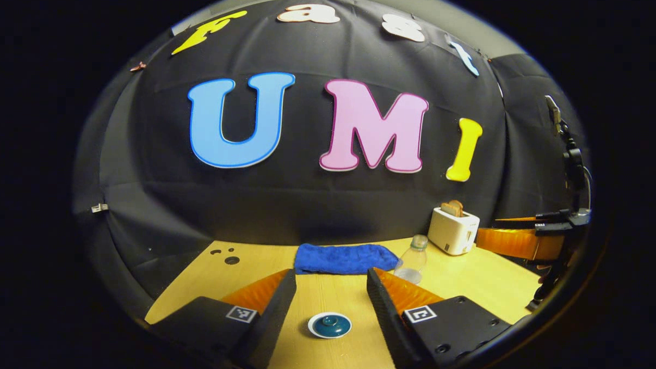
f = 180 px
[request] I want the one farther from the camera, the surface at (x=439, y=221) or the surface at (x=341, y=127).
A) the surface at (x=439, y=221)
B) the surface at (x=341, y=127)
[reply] A
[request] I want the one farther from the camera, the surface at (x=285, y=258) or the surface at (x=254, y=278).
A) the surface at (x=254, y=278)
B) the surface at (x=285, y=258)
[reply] B
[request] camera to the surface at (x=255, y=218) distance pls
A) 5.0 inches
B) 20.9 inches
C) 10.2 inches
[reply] B
